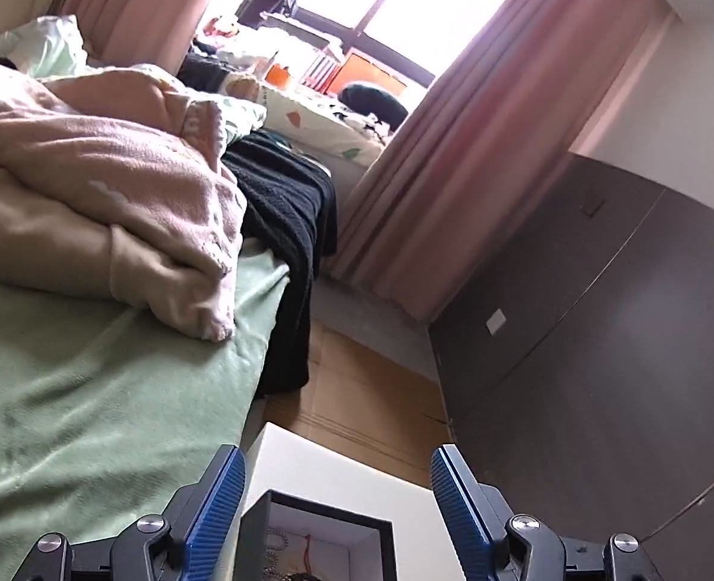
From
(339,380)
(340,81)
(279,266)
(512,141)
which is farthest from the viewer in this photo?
(340,81)

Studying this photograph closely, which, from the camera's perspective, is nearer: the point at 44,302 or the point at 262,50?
the point at 44,302

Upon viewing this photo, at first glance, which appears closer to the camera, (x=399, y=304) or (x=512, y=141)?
(x=512, y=141)

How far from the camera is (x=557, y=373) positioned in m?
0.964

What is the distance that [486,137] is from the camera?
4.521 ft

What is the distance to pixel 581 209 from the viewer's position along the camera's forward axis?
121.2 centimetres

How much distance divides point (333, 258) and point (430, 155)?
2.006 feet

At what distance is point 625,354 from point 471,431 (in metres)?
0.605

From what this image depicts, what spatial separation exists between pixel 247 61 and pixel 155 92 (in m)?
1.604

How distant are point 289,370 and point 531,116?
54.40 inches

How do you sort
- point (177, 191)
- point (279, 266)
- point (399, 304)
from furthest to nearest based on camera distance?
point (399, 304), point (279, 266), point (177, 191)

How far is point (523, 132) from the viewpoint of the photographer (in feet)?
4.428

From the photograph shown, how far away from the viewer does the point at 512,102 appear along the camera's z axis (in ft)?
4.262

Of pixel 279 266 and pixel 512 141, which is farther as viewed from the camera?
pixel 512 141

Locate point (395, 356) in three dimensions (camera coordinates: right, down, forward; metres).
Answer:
(0.158, 0.265, 1.484)

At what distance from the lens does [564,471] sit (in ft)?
2.458

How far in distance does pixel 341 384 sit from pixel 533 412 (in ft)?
2.008

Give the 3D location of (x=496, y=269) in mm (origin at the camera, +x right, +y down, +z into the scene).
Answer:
(621, -110, 1571)

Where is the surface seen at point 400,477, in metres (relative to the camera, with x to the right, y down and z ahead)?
(0.132, 0.528, 0.955)

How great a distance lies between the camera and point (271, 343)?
0.739 m

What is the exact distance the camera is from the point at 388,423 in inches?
44.14

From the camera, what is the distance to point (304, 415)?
95.1 cm

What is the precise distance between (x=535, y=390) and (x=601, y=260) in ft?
1.572
